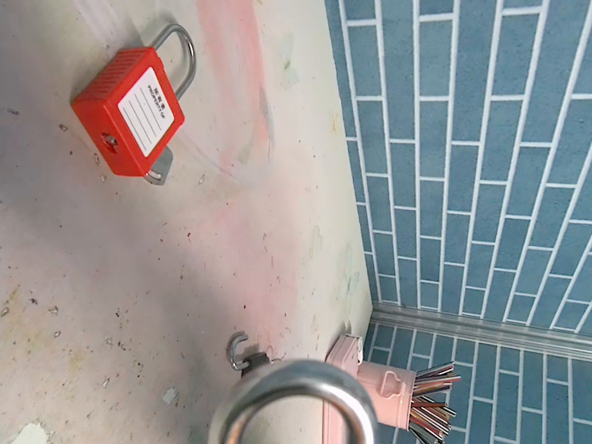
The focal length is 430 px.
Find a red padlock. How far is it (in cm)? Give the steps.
Pixel: (131, 116)
Edge pixels: (87, 85), (180, 107)
Size in pixels = sqrt((180 - 87)^2 + (107 - 85)^2) = 96 px
True size: about 4.5 cm
Distance from the camera = focal length * true size / size in pixels = 430 * 4.5 / 96 = 20.2 cm
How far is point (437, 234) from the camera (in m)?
0.73
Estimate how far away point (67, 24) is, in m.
0.19
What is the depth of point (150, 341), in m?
0.27
